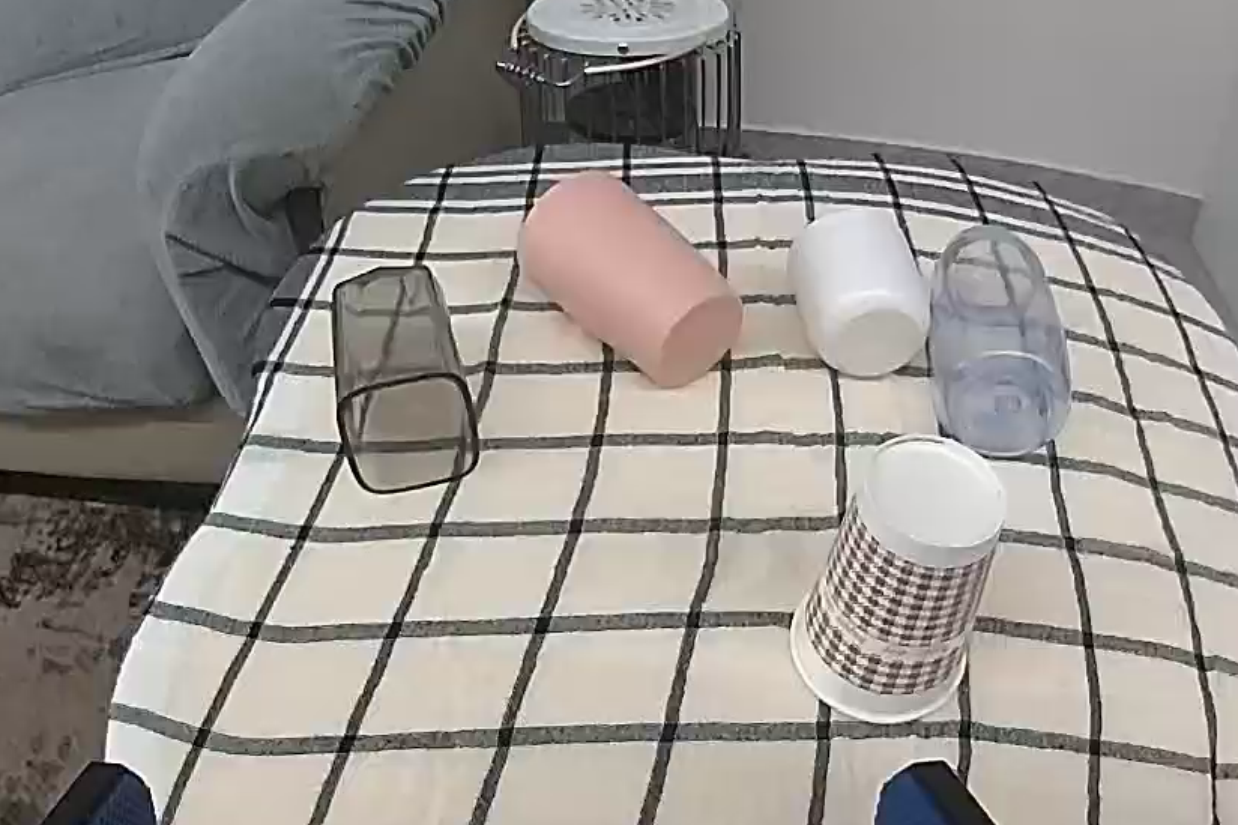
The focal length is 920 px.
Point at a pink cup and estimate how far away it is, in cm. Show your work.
Pixel: (597, 251)
Edges: (540, 200), (719, 359)
Apparent span = √((719 − 540)² + (359 − 200)²) = 239 px
Physical span ≈ 12.2 cm
Depth = focal length × physical span ÷ apparent span = 920 × 12.2 ÷ 239 = 47.0 cm
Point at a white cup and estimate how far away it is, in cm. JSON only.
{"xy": [855, 271], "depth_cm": 41.6}
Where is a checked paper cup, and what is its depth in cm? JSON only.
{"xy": [881, 631], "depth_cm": 30.1}
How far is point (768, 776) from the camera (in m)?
0.321
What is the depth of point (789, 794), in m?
0.315
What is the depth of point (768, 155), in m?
1.448
